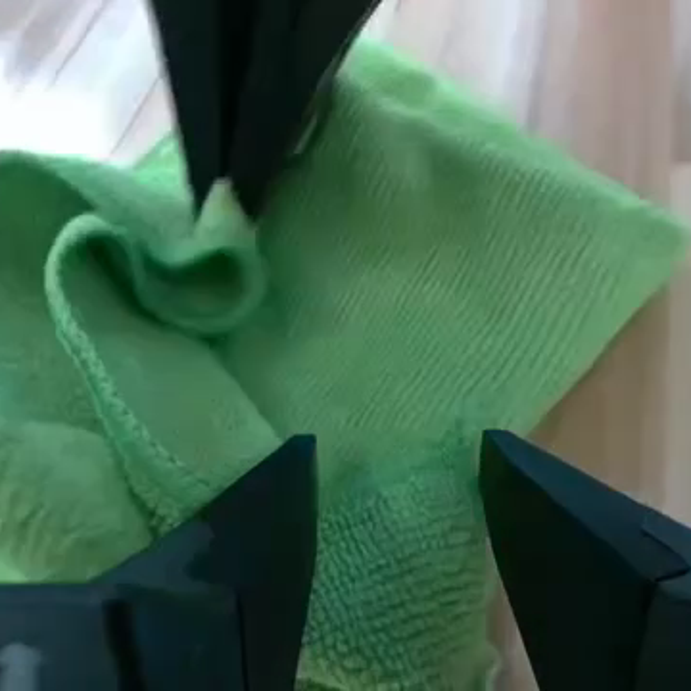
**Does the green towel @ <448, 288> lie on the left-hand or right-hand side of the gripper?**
Right.

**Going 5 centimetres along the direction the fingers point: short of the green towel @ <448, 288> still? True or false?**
False.

